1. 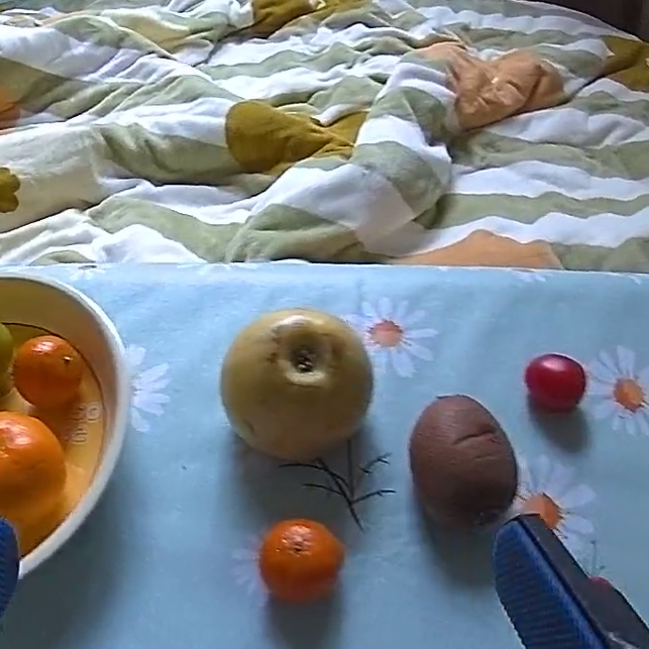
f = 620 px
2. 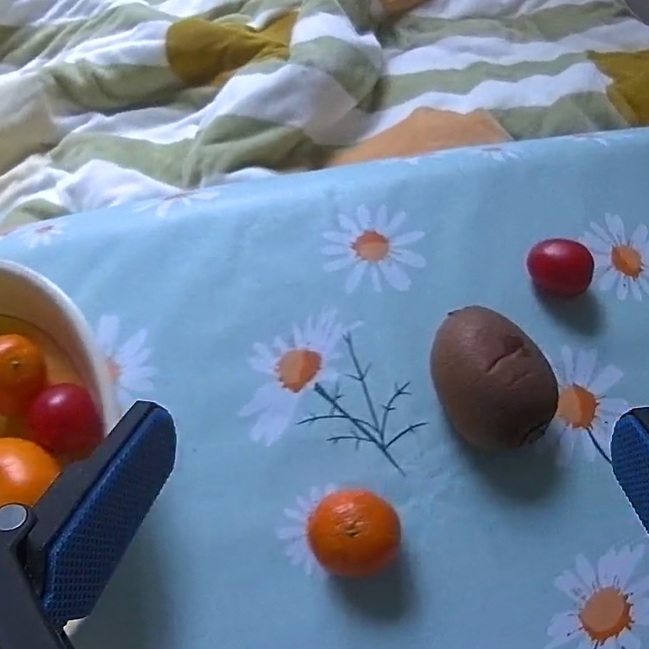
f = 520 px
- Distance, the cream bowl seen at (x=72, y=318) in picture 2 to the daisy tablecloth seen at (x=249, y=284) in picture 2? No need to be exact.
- Around 9 cm.
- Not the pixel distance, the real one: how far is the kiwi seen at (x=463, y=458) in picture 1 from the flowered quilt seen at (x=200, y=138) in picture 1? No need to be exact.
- Around 58 cm.
